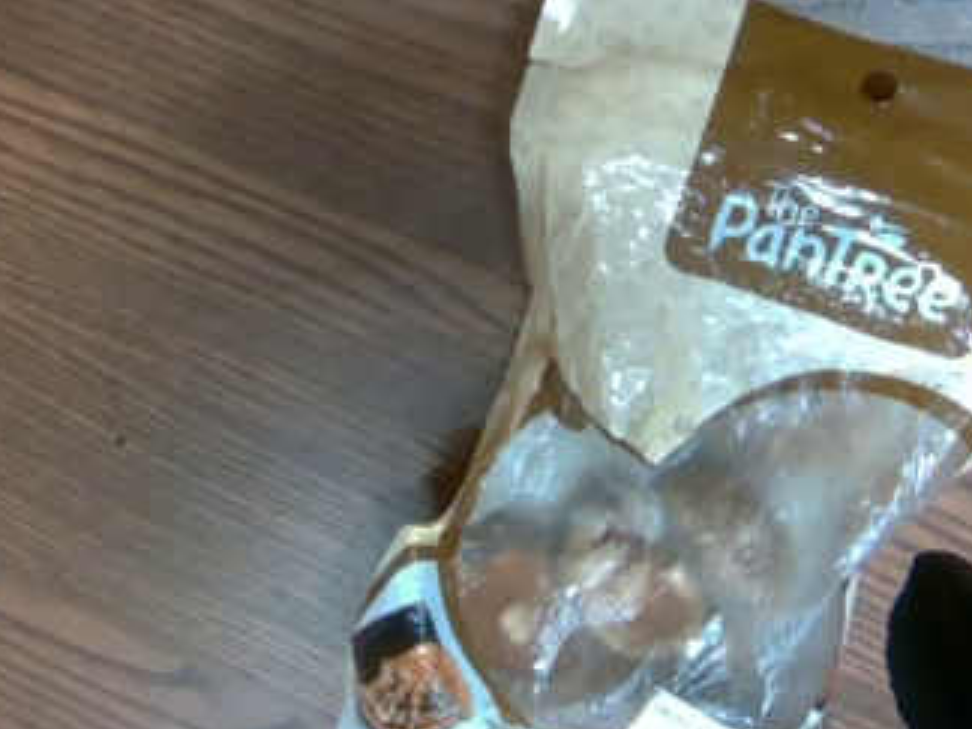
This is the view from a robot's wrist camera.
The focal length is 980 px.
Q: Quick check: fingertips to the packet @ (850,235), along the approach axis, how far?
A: 12.1 centimeters from the fingertips.
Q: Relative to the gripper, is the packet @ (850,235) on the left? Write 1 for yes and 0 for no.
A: 0
